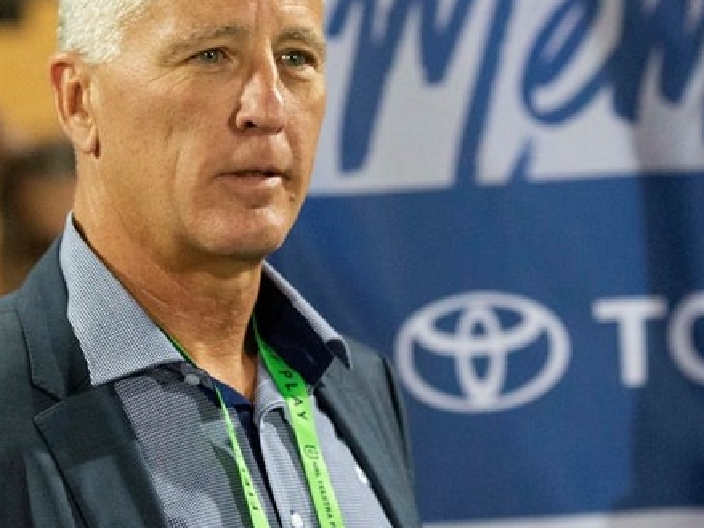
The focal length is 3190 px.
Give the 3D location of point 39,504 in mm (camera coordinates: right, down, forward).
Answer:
(-245, 188, 2494)

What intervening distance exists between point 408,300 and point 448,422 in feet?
0.59

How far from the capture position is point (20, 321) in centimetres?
277

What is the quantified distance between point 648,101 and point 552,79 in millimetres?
138

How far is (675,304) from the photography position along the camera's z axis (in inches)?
175

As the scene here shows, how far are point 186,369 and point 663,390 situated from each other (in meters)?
1.71

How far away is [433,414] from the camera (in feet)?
14.6

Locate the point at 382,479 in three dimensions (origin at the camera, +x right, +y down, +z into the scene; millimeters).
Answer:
(29, 208, 3083)

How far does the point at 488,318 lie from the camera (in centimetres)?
445

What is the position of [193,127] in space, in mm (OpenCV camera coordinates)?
(-136, -117, 2728)

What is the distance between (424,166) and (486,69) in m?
0.16

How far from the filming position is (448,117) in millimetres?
4481

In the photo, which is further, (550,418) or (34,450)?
(550,418)

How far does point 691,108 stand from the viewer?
4.45 metres

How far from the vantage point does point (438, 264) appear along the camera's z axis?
4463mm

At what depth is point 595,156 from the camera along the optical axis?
176 inches

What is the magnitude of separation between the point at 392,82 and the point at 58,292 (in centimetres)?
174

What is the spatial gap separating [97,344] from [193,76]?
9.6 inches

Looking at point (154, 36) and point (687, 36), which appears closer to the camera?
point (154, 36)

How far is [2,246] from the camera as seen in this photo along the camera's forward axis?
6.39 meters

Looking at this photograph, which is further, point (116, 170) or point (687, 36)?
point (687, 36)
